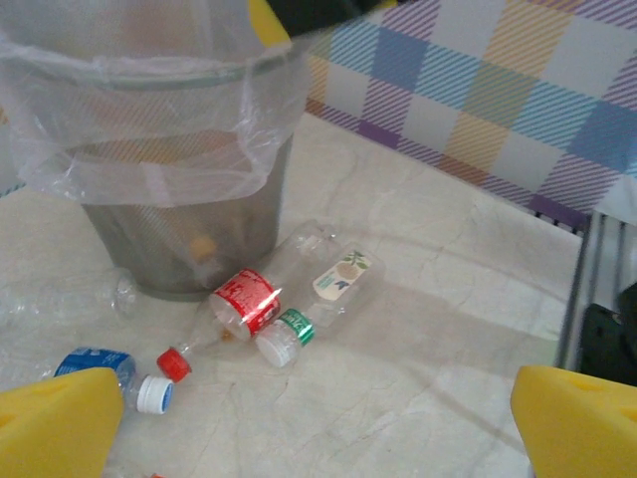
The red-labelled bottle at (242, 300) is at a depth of 39 centimeters.
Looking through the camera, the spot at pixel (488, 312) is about 48 centimeters away.
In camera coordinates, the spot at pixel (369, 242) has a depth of 54 centimeters.
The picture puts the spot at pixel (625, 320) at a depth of 38 centimeters.
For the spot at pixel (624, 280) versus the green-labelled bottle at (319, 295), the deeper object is the spot at pixel (624, 280).
